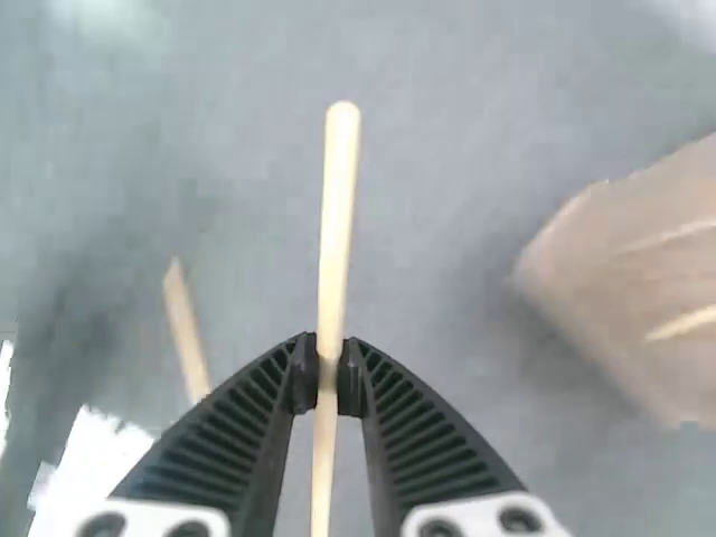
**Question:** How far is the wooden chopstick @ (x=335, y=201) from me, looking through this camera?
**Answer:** 11 centimetres

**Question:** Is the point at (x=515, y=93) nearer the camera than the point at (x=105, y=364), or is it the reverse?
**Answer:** The point at (x=105, y=364)

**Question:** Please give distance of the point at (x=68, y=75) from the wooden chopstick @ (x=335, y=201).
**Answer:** 30 centimetres

